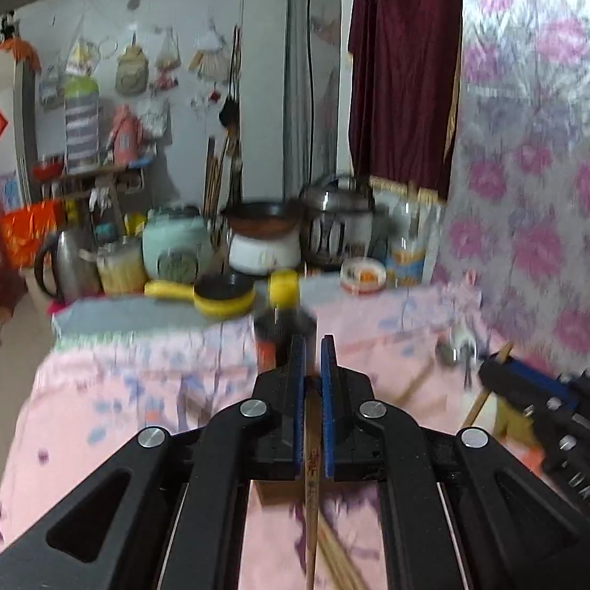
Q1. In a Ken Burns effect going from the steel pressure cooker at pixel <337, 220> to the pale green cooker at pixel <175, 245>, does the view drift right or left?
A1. Left.

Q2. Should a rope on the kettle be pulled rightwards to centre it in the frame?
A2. Yes.

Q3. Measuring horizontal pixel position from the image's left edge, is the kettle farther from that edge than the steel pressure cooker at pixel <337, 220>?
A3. No.

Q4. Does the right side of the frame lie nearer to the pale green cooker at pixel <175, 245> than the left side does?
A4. No.

